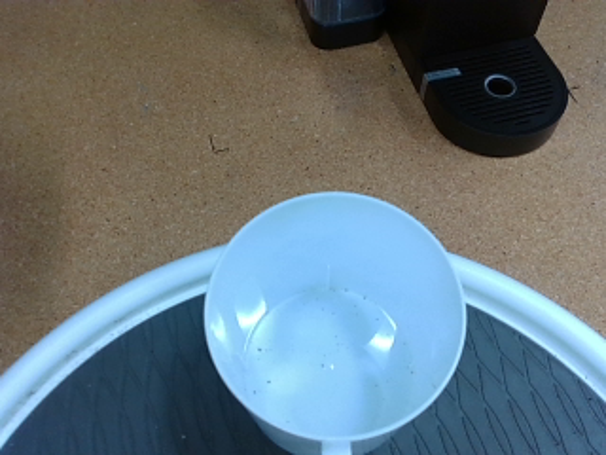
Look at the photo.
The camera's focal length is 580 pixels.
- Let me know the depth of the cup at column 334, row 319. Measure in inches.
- Approximately 9.0 in
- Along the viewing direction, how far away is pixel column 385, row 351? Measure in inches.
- Approximately 8.9 in
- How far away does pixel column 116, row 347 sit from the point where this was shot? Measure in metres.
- Approximately 0.235 m
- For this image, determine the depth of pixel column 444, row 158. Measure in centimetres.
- Approximately 51.1 cm
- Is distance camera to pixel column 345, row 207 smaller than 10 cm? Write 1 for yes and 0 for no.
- 0
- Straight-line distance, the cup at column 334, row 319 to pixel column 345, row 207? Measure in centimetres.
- Approximately 6.4 cm
